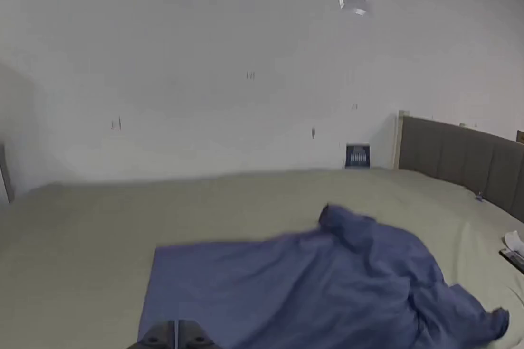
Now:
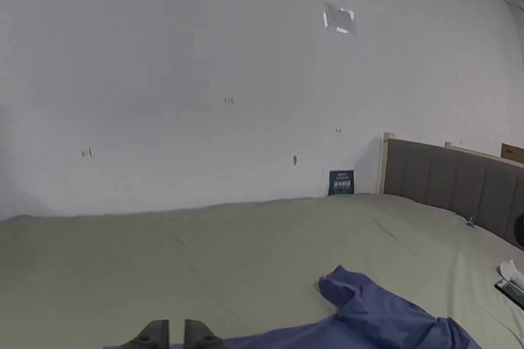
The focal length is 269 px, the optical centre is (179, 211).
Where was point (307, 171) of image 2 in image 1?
[323, 145]
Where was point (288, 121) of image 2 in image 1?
[307, 96]
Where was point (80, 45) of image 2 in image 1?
[109, 22]
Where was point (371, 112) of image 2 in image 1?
[385, 90]
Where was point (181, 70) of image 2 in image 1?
[206, 46]
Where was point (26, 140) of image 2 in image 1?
[57, 112]
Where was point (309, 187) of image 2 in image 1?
[325, 160]
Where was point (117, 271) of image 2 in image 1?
[155, 223]
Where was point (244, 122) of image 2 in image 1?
[266, 96]
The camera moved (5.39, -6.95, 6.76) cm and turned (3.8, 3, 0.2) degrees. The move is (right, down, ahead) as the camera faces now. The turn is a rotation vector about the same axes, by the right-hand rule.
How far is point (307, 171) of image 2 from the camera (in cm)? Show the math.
Same point in image 1: (323, 145)
Lens distortion: too large to triangulate
Depth by eye ≈ 126.9 cm
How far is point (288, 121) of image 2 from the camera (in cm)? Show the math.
Same point in image 1: (307, 96)
Lens distortion: too large to triangulate
Depth by eye ≈ 118.7 cm
